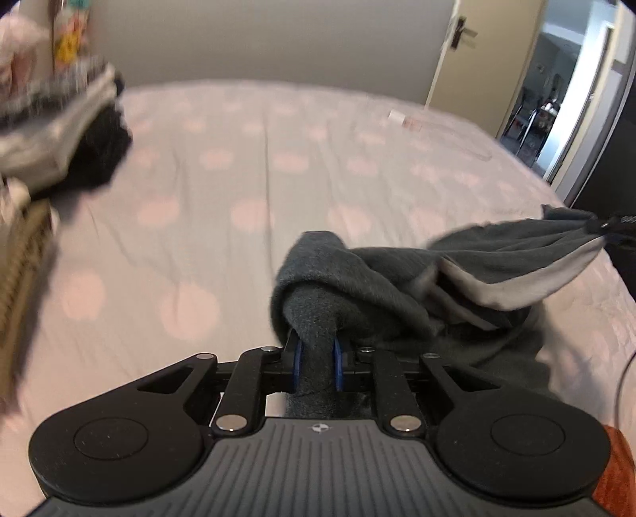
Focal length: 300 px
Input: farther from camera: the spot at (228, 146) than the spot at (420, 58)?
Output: no
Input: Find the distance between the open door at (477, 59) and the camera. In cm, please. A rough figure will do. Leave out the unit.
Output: 147
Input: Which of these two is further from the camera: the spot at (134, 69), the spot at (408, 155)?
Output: spot at (134, 69)
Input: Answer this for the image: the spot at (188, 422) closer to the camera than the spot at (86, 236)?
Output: yes
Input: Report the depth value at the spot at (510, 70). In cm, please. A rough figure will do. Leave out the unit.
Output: 152
